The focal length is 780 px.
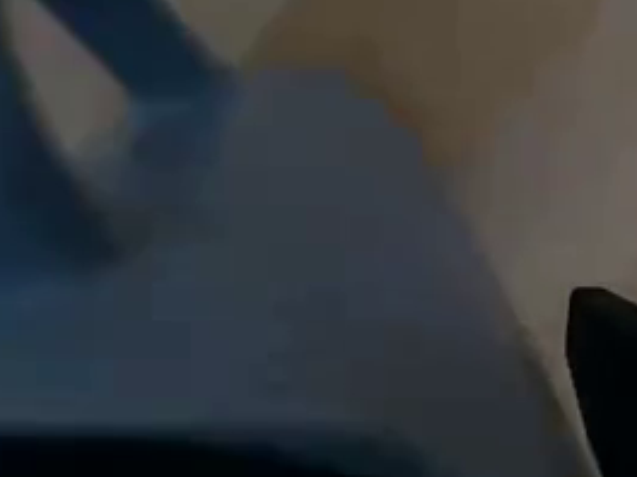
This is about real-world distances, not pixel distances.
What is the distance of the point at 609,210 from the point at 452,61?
0.043 m

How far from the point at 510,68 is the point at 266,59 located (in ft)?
0.137

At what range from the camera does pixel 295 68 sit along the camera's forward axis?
132 mm

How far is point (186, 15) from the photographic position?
128mm

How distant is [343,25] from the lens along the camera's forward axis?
0.128 m

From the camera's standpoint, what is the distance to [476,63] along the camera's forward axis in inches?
5.17

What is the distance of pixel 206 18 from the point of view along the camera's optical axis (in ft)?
0.419

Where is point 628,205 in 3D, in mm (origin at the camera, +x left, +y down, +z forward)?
(-58, -6, 144)

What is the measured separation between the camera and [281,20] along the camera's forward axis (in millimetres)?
128

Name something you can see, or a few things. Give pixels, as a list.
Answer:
- pale blue mug [252,321]

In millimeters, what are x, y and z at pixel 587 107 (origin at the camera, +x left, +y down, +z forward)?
(-48, -23, 135)

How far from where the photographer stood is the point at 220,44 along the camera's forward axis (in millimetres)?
130

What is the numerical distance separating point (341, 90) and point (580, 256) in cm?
5.7

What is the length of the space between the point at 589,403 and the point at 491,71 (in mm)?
61

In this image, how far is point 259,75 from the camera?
0.432 ft
